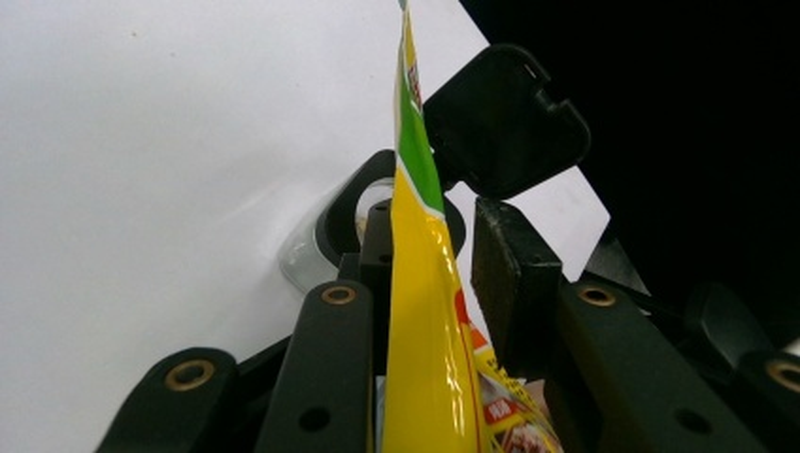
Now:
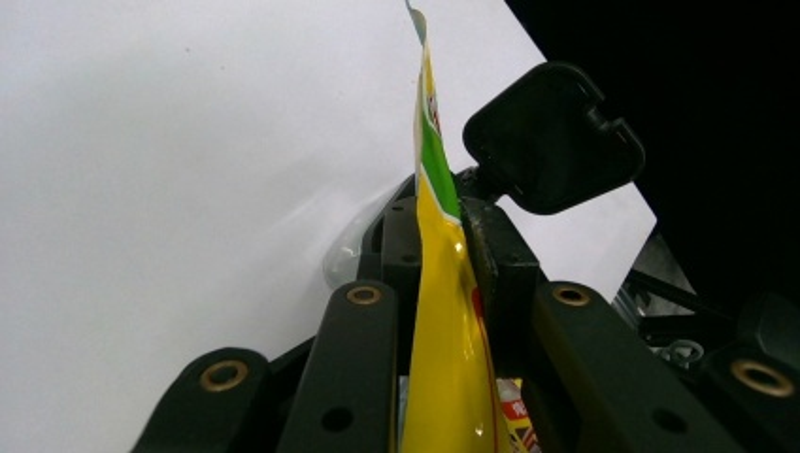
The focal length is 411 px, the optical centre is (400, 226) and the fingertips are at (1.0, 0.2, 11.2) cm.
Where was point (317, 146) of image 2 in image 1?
[273, 136]
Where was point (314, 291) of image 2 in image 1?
[269, 283]
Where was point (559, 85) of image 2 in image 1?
[508, 67]
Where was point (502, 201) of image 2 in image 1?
[457, 188]
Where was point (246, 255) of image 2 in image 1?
[197, 247]
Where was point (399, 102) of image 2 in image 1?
[356, 95]
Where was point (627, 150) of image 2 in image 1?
[574, 131]
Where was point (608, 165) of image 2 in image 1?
[557, 147]
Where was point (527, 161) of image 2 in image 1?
[481, 145]
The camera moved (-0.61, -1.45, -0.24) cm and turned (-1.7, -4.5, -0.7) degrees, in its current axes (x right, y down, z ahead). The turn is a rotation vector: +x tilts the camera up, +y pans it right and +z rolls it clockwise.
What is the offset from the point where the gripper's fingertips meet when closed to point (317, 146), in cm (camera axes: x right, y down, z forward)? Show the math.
In image 1: (273, 136)
Lens distortion: small
Without the rotation = (273, 136) rotated by (1.7, 4.5, 0.7) degrees = (308, 124)
Parallax in y = 124 − 146 = -22 px
Pixels from centre = 124 − 226 = -102 px
Depth = (focal length × move down − pixels from centre × move ahead) ÷ parallax = (411 × (-1.45) − (-102) × (-0.24)) ÷ (-22) = (-595.95 − 24.48) ÷ (-22) = -620.43 ÷ (-22) = 28.2 cm
Right of the camera = (x − centre x) × depth ÷ focal length = (317 − 400) × 28.2 ÷ 411 = -5.7 cm
Down from the camera = (y − centre y) × depth ÷ focal length = (146 − 226) × 28.2 ÷ 411 = -5.5 cm
Offset = (right, down, depth) − fingertips = (-5.7, -5.5, 28.2) − (1.0, 0.2, 11.2) = (-6.7, -5.7, 17.0) cm
Would the fingertips close on that exact spot? no
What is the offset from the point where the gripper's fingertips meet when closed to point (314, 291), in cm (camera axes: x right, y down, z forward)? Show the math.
In image 1: (269, 283)
Lens distortion: small
Without the rotation = (269, 283) rotated by (1.7, 4.5, 0.7) degrees = (304, 268)
Parallax in y = 268 − 291 = -23 px
Pixels from centre = 268 − 226 = 42 px
Depth = (focal length × move down − pixels from centre × move ahead) ÷ parallax = (411 × (-1.45) − 42 × (-0.24)) ÷ (-23) = (-595.95 − (-10.08)) ÷ (-23) = -585.87 ÷ (-23) = 25.5 cm
Right of the camera = (x − centre x) × depth ÷ focal length = (314 − 400) × 25.5 ÷ 411 = -5.3 cm
Down from the camera = (y − centre y) × depth ÷ focal length = (291 − 226) × 25.5 ÷ 411 = 4.0 cm
Offset = (right, down, depth) − fingertips = (-5.3, 4.0, 25.5) − (1.0, 0.2, 11.2) = (-6.3, 3.8, 14.3) cm
Would the fingertips close on that exact spot? no
